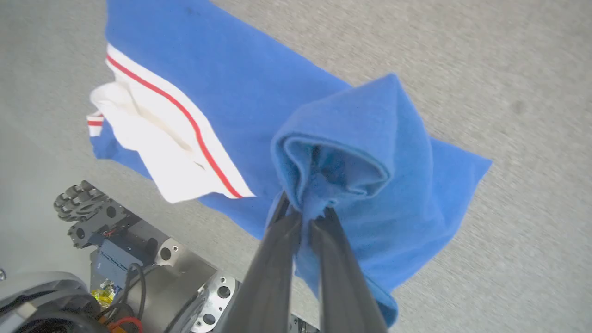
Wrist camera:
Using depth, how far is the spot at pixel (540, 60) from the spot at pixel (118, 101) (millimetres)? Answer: 310 mm
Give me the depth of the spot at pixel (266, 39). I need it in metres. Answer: 0.162 m
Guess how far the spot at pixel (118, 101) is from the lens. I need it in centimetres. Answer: 17.6 cm
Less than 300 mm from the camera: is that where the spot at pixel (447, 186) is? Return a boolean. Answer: True
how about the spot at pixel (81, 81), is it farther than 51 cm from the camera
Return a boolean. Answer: False
